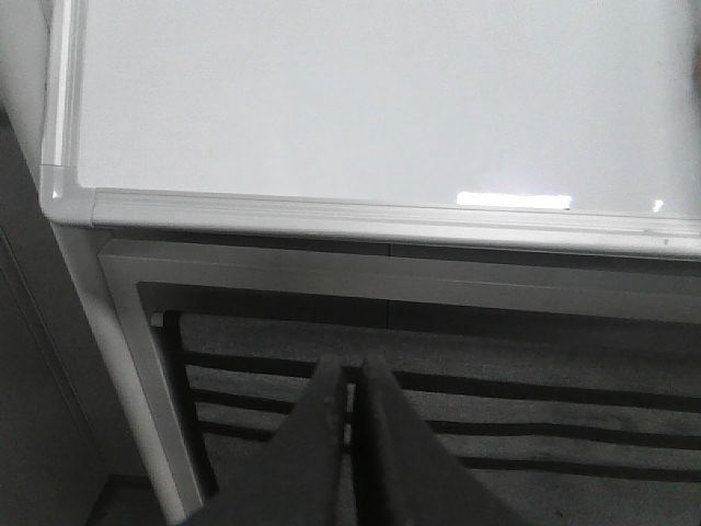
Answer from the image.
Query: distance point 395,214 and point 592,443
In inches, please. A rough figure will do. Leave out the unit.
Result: 10
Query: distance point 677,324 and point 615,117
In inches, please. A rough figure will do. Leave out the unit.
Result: 6
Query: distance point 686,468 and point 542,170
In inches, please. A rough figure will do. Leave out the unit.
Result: 11
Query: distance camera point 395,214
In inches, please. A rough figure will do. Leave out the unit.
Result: 11
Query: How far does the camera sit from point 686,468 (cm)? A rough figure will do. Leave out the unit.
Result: 38
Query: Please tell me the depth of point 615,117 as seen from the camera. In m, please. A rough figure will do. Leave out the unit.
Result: 0.25
